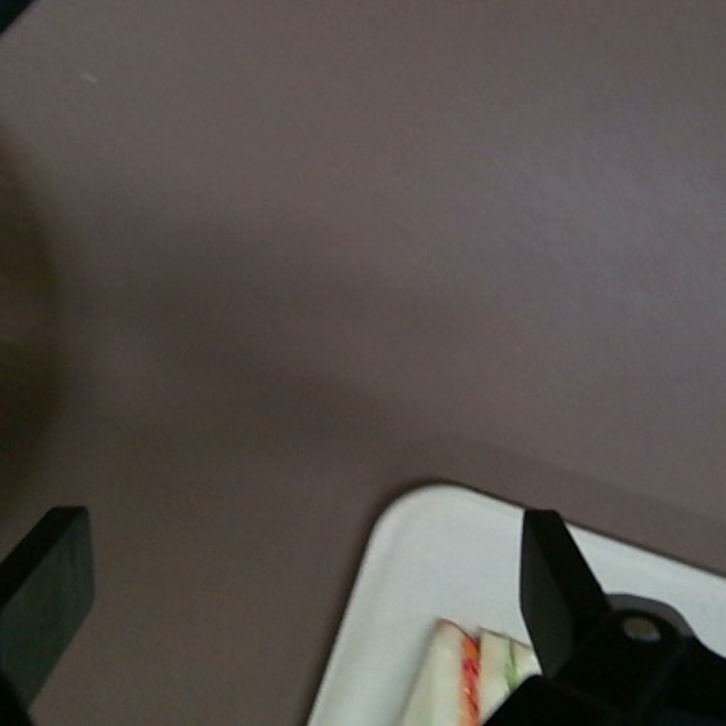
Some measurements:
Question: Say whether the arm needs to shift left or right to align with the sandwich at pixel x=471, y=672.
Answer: right

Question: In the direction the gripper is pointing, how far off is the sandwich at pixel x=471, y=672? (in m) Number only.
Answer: 0.141

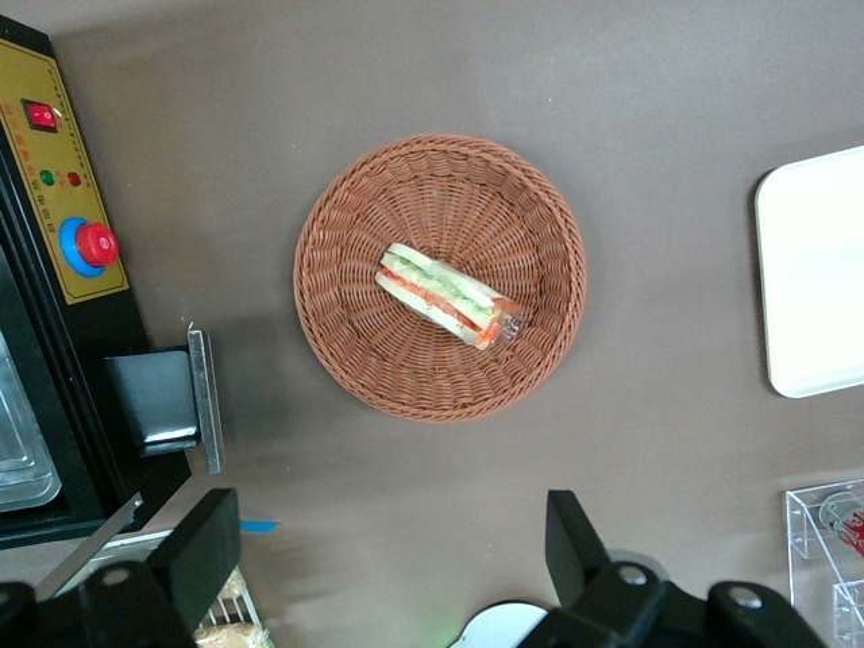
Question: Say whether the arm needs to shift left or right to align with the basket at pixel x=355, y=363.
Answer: left

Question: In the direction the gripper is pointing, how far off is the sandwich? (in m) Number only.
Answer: 0.332

